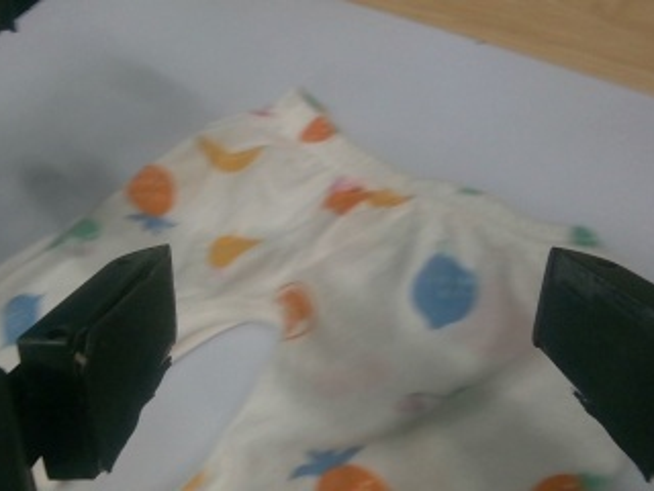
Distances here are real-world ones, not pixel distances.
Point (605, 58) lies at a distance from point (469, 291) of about 17.9 cm.
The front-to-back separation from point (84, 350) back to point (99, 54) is 27.9 cm.
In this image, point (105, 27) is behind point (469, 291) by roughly 16.7 cm.
